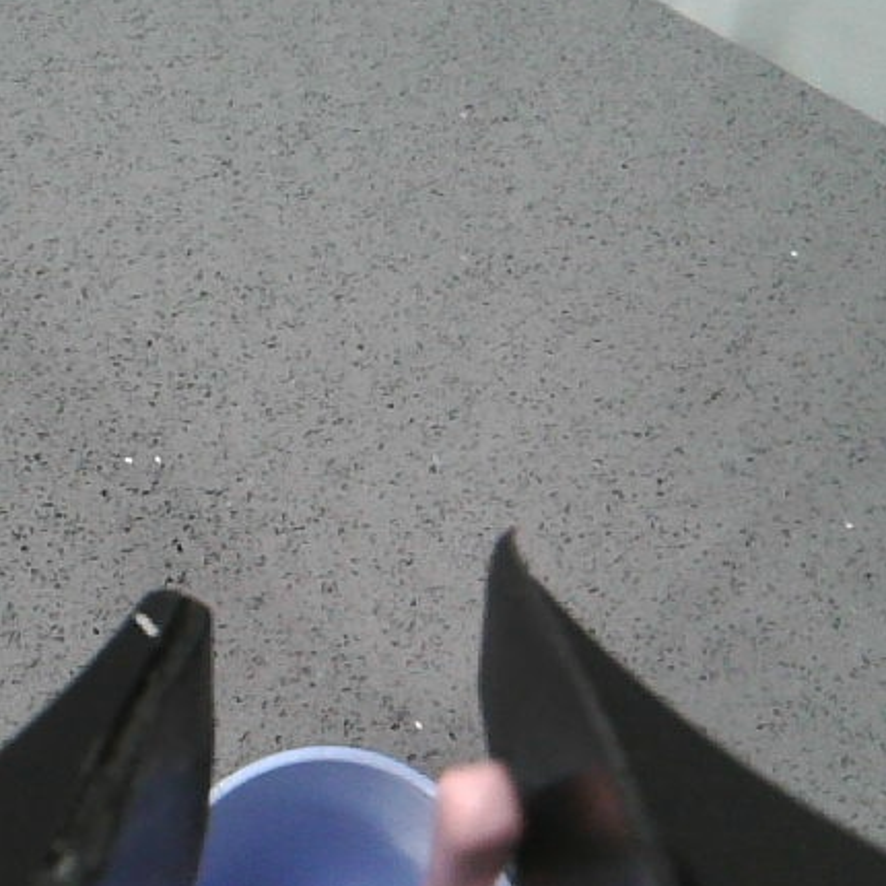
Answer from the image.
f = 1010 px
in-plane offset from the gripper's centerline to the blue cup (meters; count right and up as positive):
[-0.006, -0.110]
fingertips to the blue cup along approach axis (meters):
0.090
